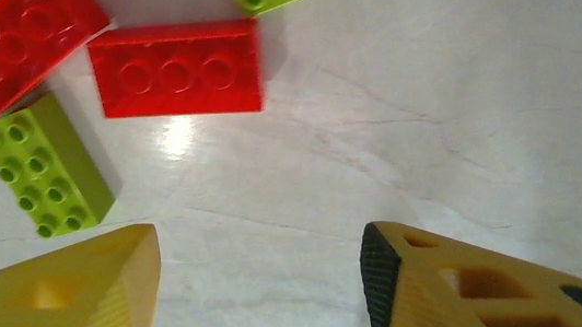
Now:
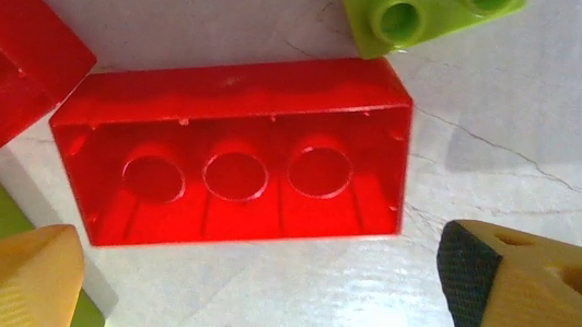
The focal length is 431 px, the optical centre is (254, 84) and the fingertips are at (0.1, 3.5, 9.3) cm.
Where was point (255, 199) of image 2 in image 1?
[186, 90]
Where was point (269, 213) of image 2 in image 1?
[193, 98]
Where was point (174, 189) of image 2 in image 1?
[146, 84]
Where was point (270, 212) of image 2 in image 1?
[194, 98]
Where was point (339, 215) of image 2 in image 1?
[229, 100]
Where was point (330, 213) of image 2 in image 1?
[224, 98]
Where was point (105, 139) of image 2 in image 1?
[113, 56]
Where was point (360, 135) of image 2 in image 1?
[235, 52]
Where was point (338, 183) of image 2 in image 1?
[227, 81]
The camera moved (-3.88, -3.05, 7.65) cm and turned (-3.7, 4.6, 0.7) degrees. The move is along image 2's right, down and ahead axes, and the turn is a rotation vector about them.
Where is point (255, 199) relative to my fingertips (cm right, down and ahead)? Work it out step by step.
Same point in image 1: (186, 90)
Lens distortion: small
Without the rotation = (186, 90) rotated by (3.7, -4.6, -0.7) degrees = (150, 63)
Parallax in y = 63 - 199 = -136 px
Pixels from centre = 63 - 84 = -21 px
Depth = (focal length * move down - pixels from centre * move ahead) / parallax = (431 * (-3.05) - (-21) * 7.65) / (-136) = (-1314.55 - (-160.65)) / (-136) = -1153.9 / (-136) = 8.5 cm
Right of the camera = (x - centre x) * depth / focal length = (255 - 254) * 8.5 / 431 = 0.0 cm
Down from the camera = (y - centre y) * depth / focal length = (199 - 84) * 8.5 / 431 = 2.3 cm
From the fingertips = (right, down, depth) - fingertips = (0.0, 2.3, 8.5) - (0.1, 3.5, 9.3) = (-0.1, -1.2, -0.8) cm
Between the fingers? maybe
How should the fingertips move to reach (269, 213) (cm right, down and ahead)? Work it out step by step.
Same point in image 1: (193, 98)
Lens distortion: small
Without the rotation = (193, 98) rotated by (3.7, -4.6, -0.7) degrees = (157, 71)
Parallax in y = 71 - 213 = -142 px
Pixels from centre = 71 - 84 = -13 px
Depth = (focal length * move down - pixels from centre * move ahead) / parallax = (431 * (-3.05) - (-13) * 7.65) / (-142) = (-1314.55 - (-99.45)) / (-142) = -1215.1 / (-142) = 8.6 cm
Right of the camera = (x - centre x) * depth / focal length = (269 - 254) * 8.6 / 431 = 0.3 cm
Down from the camera = (y - centre y) * depth / focal length = (213 - 84) * 8.6 / 431 = 2.6 cm
From the fingertips = (right, down, depth) - fingertips = (0.3, 2.6, 8.6) - (0.1, 3.5, 9.3) = (0.2, -0.9, -0.7) cm
Between the fingers? maybe
